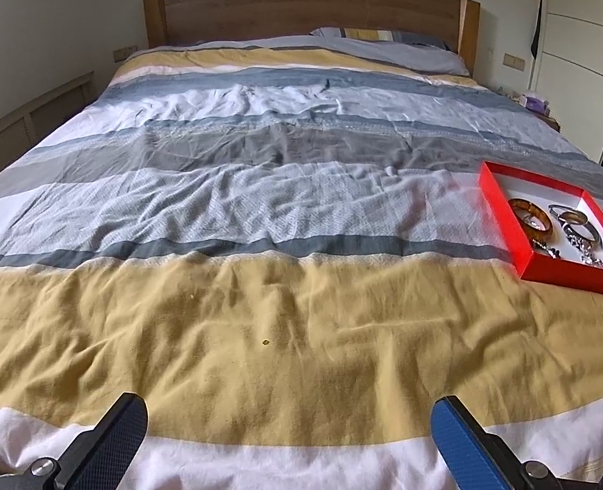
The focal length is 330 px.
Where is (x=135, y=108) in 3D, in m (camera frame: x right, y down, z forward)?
(-0.459, -0.410, 0.816)

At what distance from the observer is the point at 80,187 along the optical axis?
435 millimetres

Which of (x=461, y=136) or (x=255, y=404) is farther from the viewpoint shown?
(x=461, y=136)

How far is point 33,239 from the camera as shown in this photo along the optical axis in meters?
0.331

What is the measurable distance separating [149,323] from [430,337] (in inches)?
8.32

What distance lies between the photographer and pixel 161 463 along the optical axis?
0.504ft

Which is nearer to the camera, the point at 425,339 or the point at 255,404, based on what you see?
the point at 255,404

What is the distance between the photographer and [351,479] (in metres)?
0.148

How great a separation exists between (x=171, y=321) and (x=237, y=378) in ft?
0.246

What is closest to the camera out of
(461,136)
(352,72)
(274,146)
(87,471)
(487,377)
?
(87,471)

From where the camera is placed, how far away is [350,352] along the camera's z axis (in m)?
0.216

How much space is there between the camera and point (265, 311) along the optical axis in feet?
0.815

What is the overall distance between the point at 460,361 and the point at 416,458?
8.3 centimetres

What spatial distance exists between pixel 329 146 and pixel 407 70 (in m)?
1.125

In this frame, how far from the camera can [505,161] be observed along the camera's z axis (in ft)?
1.775

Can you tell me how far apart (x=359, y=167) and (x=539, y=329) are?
312mm

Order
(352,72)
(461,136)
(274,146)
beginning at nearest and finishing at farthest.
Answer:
1. (274,146)
2. (461,136)
3. (352,72)

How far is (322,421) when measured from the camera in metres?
0.177

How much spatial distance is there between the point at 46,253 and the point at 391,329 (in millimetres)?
377

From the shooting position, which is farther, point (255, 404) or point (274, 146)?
point (274, 146)

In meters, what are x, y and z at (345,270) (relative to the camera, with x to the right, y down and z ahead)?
(0.038, 0.021, 0.289)

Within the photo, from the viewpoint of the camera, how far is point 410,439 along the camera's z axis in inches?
6.63

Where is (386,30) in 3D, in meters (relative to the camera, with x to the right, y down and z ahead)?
(0.464, -1.197, 1.522)
